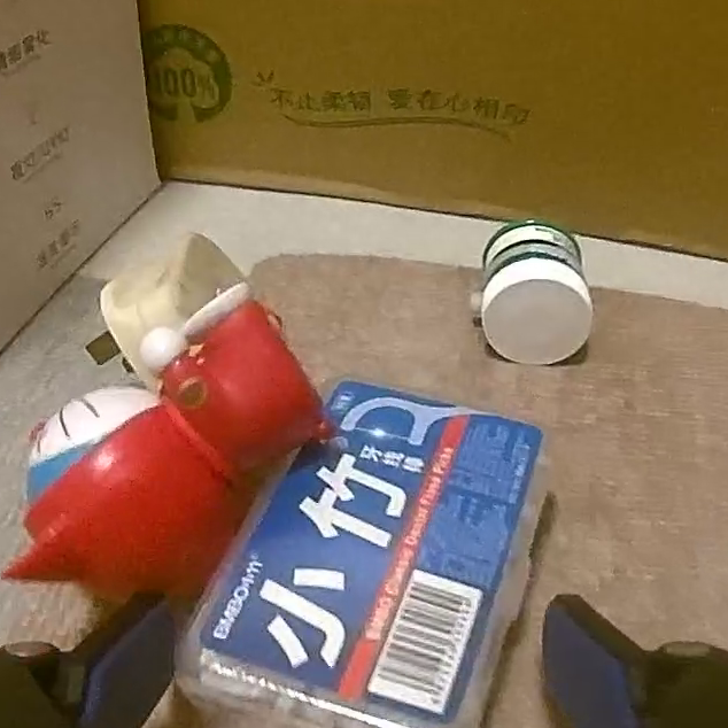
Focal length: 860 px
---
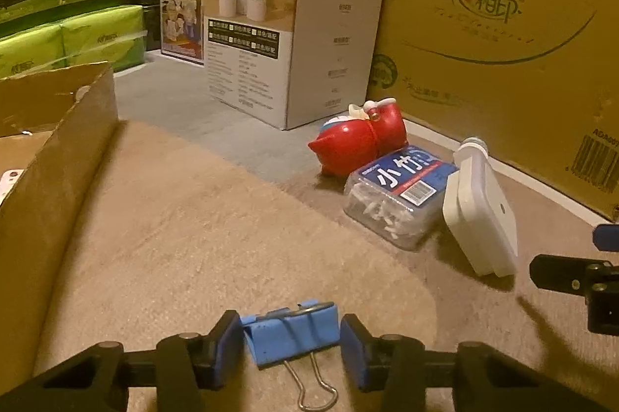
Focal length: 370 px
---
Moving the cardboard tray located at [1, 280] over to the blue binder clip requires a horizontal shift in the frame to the right.
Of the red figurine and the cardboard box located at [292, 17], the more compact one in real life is the red figurine.
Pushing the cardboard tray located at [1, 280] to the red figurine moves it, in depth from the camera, farther
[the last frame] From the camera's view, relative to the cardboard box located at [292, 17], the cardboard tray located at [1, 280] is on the left.
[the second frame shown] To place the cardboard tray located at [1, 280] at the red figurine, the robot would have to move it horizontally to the right in the image.
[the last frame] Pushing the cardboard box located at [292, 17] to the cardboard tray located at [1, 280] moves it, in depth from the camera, closer
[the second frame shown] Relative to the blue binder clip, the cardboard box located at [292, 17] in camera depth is farther.
